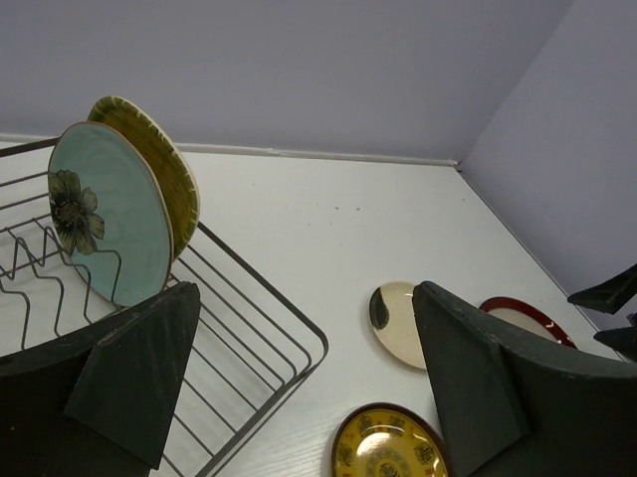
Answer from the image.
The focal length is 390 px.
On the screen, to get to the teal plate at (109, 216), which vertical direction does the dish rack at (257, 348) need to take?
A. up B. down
A
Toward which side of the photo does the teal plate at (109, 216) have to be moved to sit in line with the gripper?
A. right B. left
A
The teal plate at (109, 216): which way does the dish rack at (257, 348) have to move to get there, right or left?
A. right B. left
B
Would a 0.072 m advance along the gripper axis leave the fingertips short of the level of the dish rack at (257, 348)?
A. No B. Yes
B
